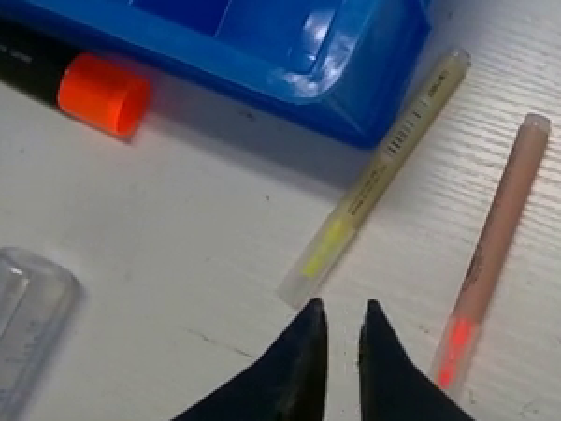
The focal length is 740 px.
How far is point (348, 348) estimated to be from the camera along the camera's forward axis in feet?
0.925

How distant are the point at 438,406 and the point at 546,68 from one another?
0.701ft

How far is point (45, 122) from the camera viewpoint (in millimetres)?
344

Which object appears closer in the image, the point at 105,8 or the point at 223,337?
the point at 105,8

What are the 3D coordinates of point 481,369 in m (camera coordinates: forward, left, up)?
(0.263, -0.074, -0.059)

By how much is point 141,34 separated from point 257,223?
0.321 ft

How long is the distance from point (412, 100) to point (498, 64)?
0.037 m

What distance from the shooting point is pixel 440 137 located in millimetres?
281

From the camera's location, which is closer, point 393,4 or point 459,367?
point 393,4

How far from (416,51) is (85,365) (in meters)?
0.190

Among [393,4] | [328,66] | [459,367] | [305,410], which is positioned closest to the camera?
[305,410]

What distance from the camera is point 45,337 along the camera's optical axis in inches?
12.61

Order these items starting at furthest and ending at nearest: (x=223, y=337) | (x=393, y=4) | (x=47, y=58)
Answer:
(x=47, y=58) → (x=223, y=337) → (x=393, y=4)

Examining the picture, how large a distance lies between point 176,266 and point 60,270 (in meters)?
0.051

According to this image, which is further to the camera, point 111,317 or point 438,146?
point 111,317

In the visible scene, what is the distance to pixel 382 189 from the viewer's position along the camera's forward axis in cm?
28.2

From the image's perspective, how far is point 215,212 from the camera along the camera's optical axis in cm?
30.9

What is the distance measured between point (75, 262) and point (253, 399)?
25.0 centimetres

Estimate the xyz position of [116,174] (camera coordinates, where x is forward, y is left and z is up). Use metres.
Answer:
(0.328, 0.070, 0.015)

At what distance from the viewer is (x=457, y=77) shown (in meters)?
0.276

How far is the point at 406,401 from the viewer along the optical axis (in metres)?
0.091

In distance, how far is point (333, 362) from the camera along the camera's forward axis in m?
0.283

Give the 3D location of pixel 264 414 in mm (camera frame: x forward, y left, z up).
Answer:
(88, 2, -24)
